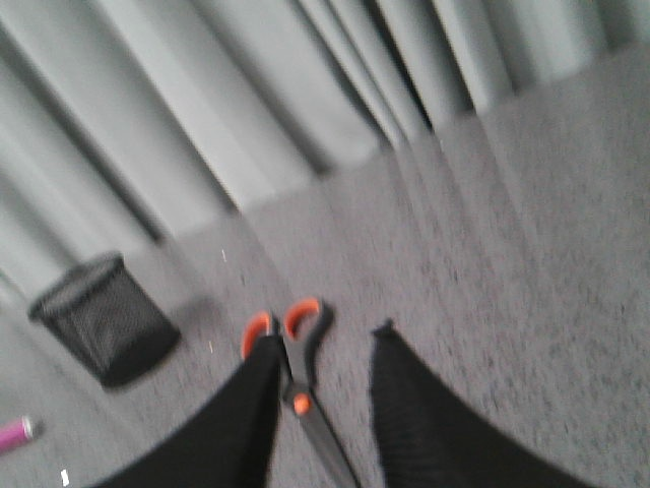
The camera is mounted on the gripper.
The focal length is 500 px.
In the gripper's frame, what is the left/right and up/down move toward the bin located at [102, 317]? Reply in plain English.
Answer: Go 18.9 centimetres left and 14.6 centimetres down.
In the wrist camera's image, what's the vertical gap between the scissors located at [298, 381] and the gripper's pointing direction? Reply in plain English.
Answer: Nudge it 13.8 centimetres down.
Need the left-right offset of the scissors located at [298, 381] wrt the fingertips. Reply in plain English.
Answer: 1.9 centimetres left, roughly.
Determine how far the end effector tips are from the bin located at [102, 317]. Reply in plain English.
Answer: Something like 36.7 centimetres.
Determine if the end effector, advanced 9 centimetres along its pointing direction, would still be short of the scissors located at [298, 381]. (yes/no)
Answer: yes
